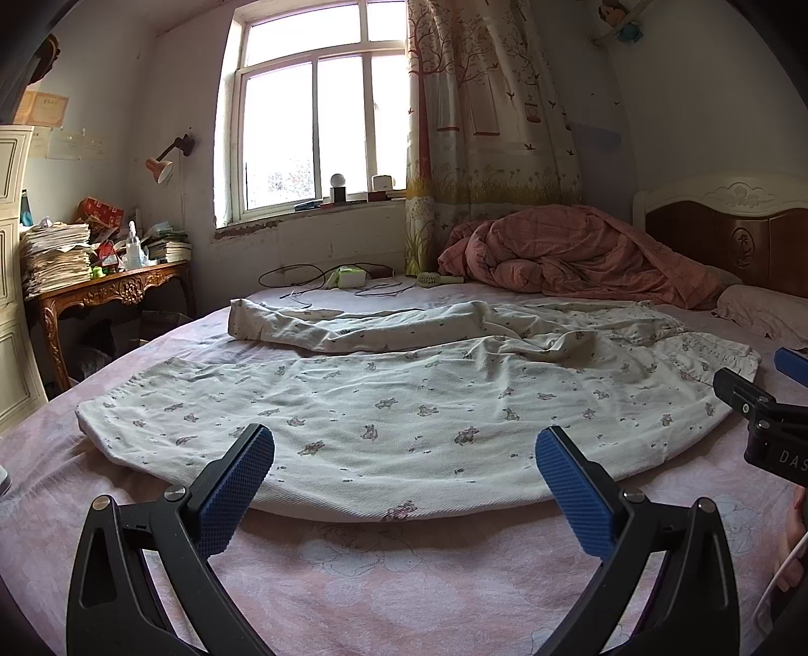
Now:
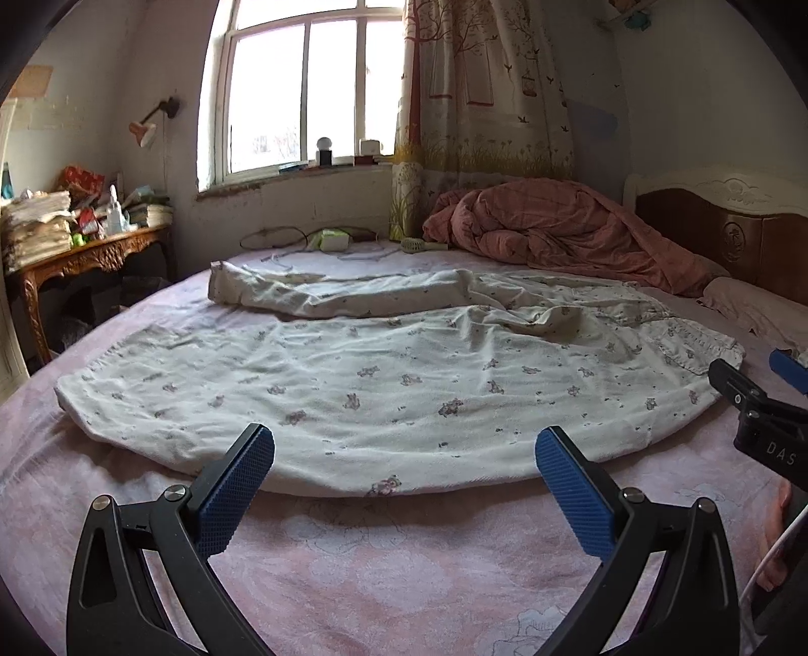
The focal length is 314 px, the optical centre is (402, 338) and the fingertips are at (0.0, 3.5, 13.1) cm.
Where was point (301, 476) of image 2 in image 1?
[318, 502]
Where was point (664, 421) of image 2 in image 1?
[680, 436]
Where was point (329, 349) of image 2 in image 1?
[347, 383]
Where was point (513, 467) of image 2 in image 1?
[527, 490]
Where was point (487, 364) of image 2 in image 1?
[502, 393]
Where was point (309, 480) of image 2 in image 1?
[326, 506]
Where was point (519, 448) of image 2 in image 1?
[533, 472]
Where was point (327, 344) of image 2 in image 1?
[345, 378]
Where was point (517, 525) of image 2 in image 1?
[531, 546]
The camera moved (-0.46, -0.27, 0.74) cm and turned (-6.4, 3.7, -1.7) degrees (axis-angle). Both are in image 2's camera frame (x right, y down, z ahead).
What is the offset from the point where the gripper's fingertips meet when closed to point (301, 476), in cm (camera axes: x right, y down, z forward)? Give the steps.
Match in image 1: (318, 502)
Lens distortion: too large to triangulate
Estimated depth ≈ 15.9 cm
Right of the camera ≈ -5.8 cm
Down from the camera ≈ 7.9 cm
From the fingertips = (right, down, depth) - fingertips = (-5.8, 7.9, 15.9) - (0.0, 3.5, 13.1) = (-5.8, 4.4, 2.8) cm
Between the fingers? no
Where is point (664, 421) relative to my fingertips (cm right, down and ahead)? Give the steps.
Match in image 1: (680, 436)
Lens distortion: too large to triangulate
Estimated depth ≈ 18.8 cm
Right of the camera ≈ 22.3 cm
Down from the camera ≈ 7.1 cm
From the fingertips = (right, down, depth) - fingertips = (22.3, 7.1, 18.8) - (0.0, 3.5, 13.1) = (22.3, 3.6, 5.7) cm
Between the fingers? no
